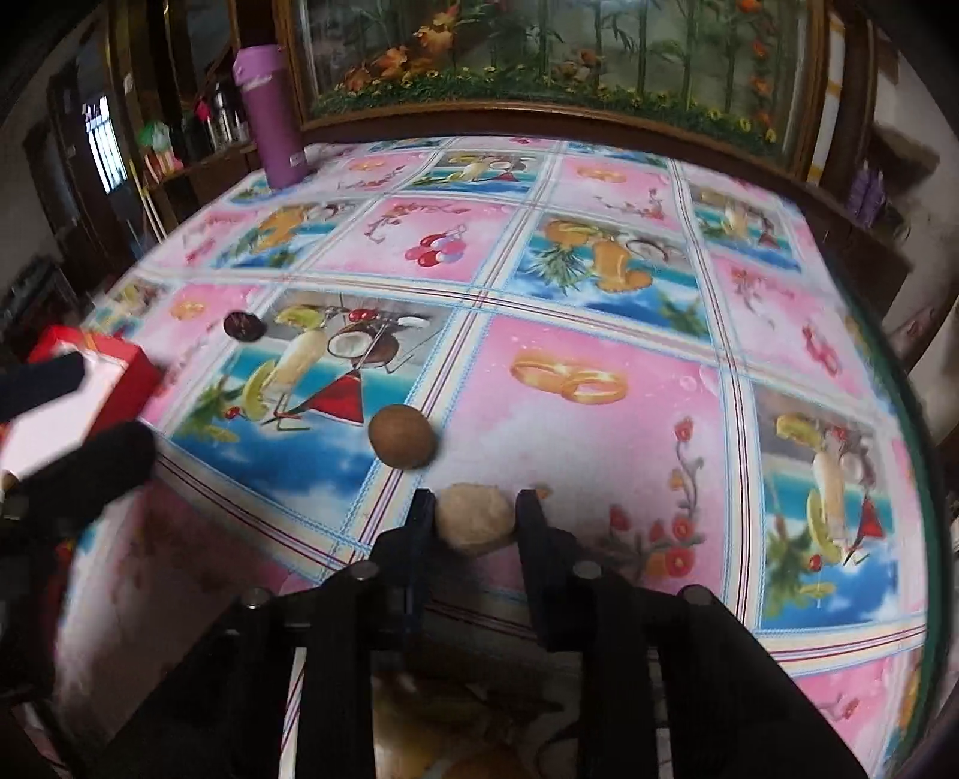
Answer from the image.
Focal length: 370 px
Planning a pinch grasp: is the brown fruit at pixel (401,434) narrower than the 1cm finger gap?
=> No.
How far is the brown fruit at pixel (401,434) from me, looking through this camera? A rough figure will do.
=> 12cm.
